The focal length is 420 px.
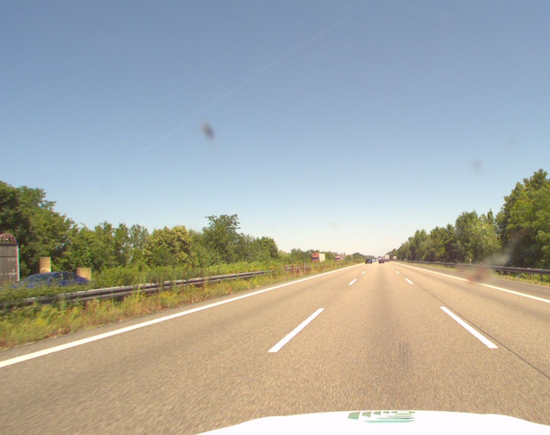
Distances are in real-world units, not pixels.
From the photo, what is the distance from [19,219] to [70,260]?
847 cm

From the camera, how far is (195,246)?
8510 cm

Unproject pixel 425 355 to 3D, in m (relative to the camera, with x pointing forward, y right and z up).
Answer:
(5.90, 2.30, -2.10)

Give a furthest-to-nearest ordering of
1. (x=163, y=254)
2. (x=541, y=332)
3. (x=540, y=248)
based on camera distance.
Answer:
(x=163, y=254) > (x=540, y=248) > (x=541, y=332)

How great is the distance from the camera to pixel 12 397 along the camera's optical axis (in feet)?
18.1

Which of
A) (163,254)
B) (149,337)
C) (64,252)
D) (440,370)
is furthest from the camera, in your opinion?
(163,254)

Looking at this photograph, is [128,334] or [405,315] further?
[405,315]

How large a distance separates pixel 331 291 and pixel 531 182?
3088cm

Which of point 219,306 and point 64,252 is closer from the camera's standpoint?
point 219,306

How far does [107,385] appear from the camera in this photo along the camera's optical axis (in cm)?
569

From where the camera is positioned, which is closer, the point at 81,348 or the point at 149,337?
the point at 81,348

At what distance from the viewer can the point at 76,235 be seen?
50.9m

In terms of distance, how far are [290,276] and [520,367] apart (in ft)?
98.1

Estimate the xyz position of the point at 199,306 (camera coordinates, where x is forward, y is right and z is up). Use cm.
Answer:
(1513, -239, -306)

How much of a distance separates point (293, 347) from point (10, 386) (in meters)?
3.75

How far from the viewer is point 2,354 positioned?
826 cm

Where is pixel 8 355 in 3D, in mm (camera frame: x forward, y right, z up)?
(8278, -4382, -2391)

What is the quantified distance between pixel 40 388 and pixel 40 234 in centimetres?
4496

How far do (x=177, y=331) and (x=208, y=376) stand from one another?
4.24 meters

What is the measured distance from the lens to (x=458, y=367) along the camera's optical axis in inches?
202

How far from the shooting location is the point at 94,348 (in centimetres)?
851

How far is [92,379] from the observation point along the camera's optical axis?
20.2 ft

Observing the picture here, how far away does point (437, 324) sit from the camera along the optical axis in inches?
350
